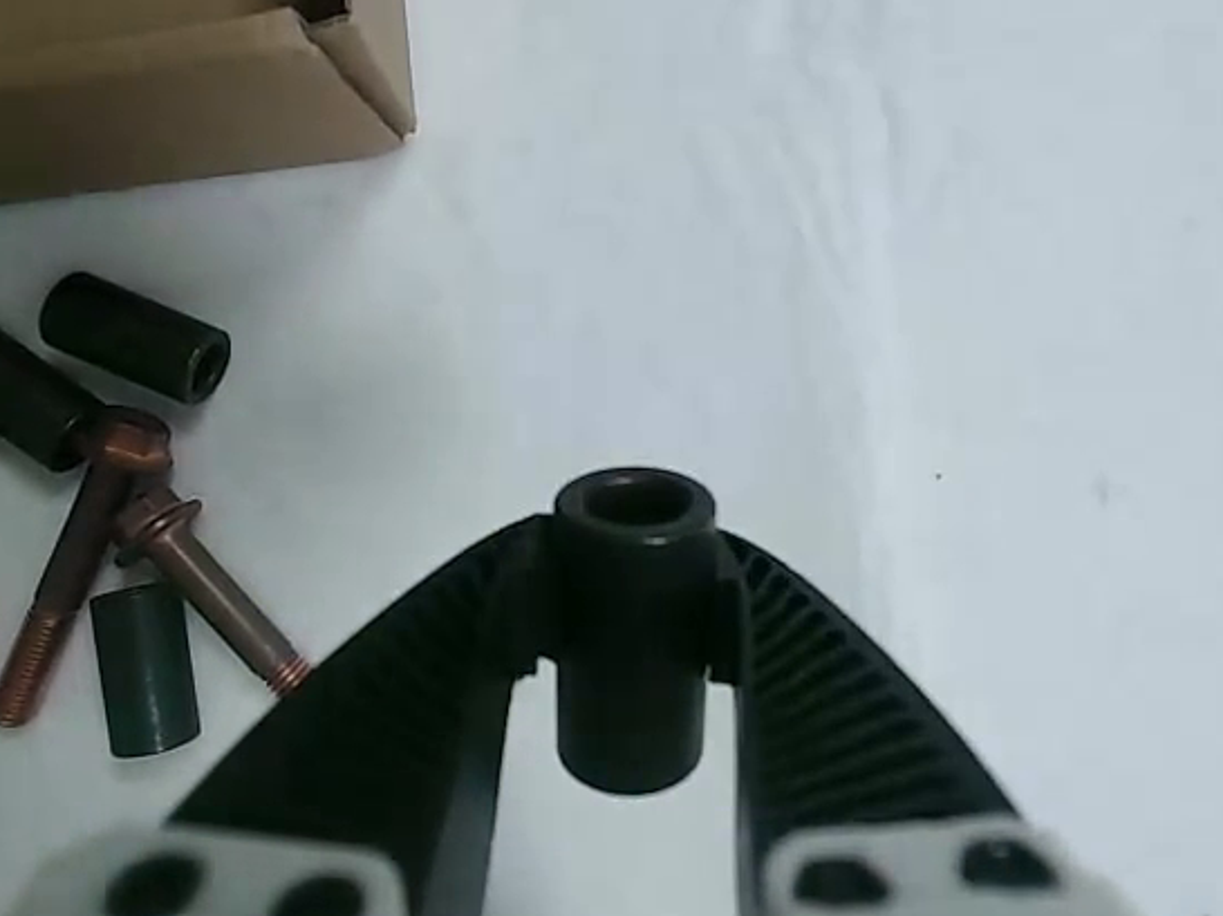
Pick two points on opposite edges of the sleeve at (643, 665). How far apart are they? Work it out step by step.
Real span ≈ 4.4 cm
Edges: (640, 794), (650, 469)
Apparent span = √((650 - 640)² + (794 - 469)²) = 325 px
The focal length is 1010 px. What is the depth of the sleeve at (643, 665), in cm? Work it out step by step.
Depth = focal length · real span / apparent span = 1010 · 4.4 / 325 = 13.7 cm
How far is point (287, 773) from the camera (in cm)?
8.7
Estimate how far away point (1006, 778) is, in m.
0.220
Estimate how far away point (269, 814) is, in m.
0.082
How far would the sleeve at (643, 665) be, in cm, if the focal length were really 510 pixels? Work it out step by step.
Depth = focal length · real span / apparent span = 510 · 4.4 / 325 = 6.9 cm
